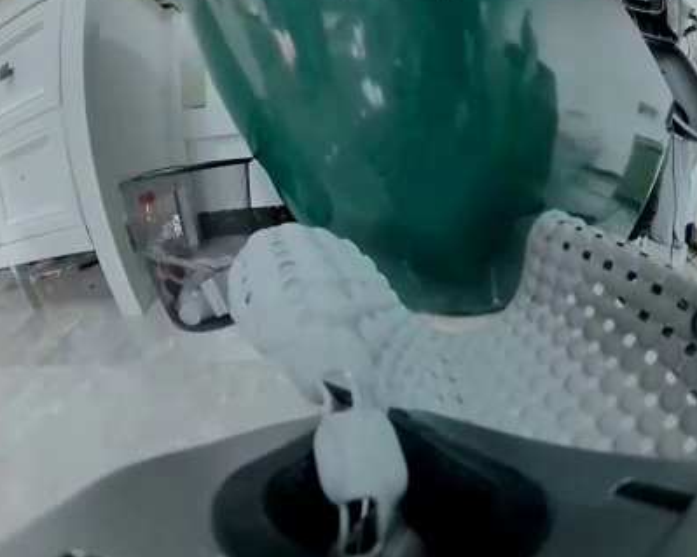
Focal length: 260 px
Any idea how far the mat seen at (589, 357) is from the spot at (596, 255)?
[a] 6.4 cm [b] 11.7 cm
[b] 11.7 cm
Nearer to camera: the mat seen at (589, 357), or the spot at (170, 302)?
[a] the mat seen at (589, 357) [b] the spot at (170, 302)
[a] the mat seen at (589, 357)
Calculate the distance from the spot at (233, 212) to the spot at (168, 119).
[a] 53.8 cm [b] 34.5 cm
[a] 53.8 cm
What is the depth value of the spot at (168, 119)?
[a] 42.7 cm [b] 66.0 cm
[b] 66.0 cm
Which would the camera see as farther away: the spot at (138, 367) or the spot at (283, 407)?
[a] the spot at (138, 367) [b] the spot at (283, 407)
[a] the spot at (138, 367)
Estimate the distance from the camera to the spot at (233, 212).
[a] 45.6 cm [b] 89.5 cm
[a] 45.6 cm
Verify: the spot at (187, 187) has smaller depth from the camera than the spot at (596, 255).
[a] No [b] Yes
[a] No
